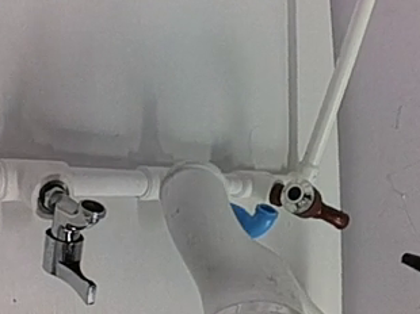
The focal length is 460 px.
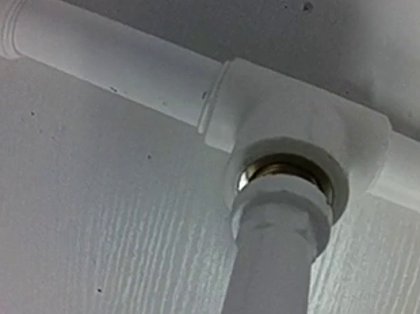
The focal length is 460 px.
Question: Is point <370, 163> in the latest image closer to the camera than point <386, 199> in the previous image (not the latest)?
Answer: Yes.

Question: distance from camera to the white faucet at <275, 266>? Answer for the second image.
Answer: Roughly 10.1 cm.

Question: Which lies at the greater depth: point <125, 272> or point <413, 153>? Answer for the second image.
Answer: Point <125, 272>.

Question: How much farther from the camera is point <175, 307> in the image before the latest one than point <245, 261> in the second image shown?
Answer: 39.8 cm.

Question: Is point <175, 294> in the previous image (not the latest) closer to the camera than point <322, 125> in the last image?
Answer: No.

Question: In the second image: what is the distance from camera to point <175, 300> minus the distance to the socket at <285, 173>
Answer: Roughly 7.7 cm.

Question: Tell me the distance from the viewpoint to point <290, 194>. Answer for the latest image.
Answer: Roughly 11.6 cm.

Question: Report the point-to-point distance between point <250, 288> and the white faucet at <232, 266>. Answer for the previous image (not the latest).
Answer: Roughly 1.2 cm.

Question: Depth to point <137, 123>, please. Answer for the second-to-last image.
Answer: Roughly 48.5 cm.

